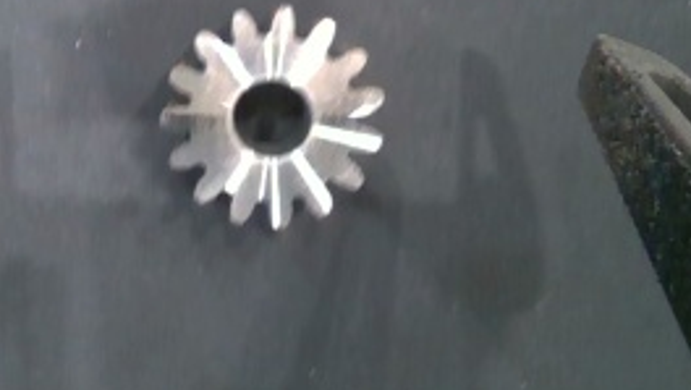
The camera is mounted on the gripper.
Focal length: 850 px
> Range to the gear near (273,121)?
165 mm
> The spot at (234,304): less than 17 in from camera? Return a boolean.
true
